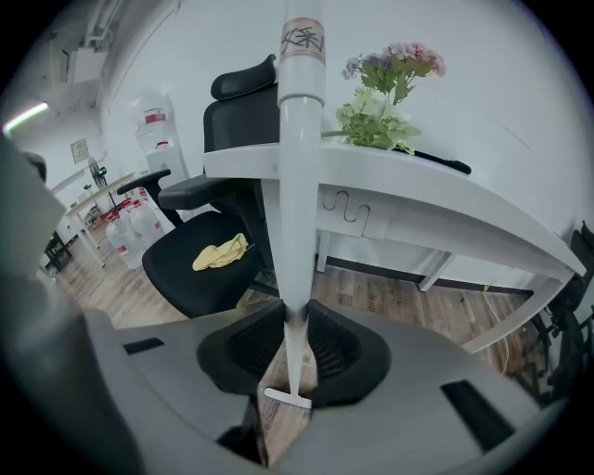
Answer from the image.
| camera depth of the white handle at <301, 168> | 2.7 inches |
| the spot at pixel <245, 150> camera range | 4.3 inches |
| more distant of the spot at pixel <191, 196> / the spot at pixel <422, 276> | The spot at pixel <422, 276> |
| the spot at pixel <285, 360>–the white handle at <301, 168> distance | 31.3 inches |
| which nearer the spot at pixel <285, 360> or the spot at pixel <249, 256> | The spot at pixel <249, 256> |
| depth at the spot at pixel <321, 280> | 34.4 inches |
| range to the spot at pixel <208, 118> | 20.9 inches |
